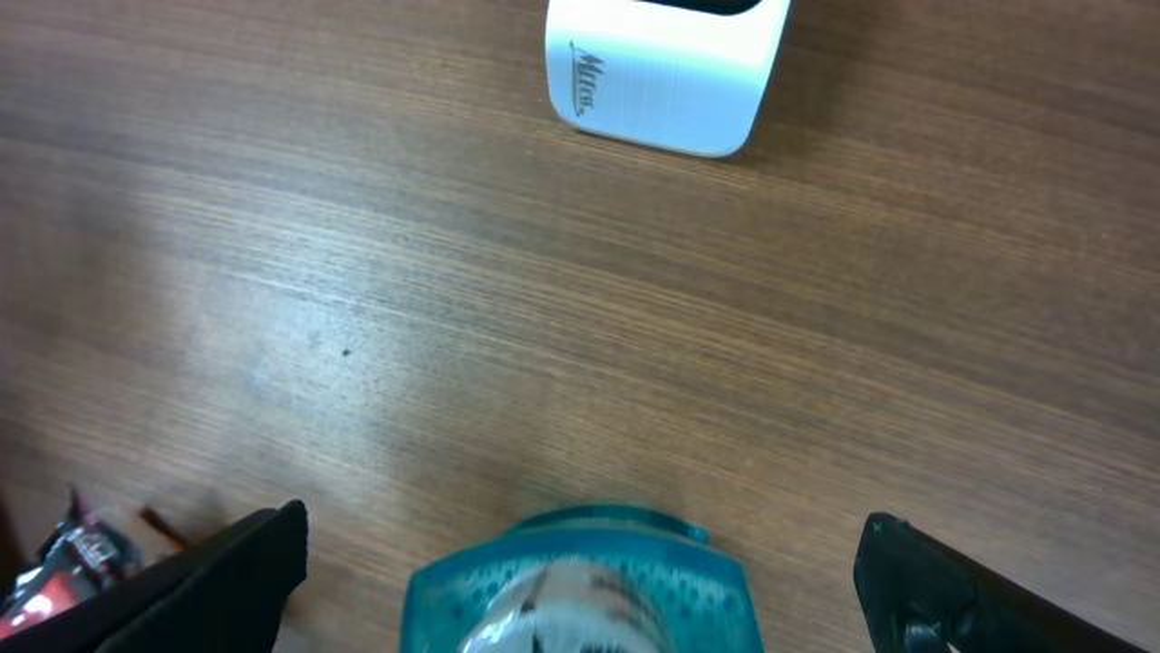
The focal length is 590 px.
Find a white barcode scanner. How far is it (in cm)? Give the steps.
Pixel: (658, 62)
Endpoints: (550, 78), (769, 78)
Size in pixels = 769 − 550 = 219 px
Physical size ≈ 8.9 cm
Distance = focal length × physical size ÷ size in pixels = 590 × 8.9 ÷ 219 = 24.0 cm
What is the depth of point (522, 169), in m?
0.277
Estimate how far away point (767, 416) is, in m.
0.241
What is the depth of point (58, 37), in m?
0.323
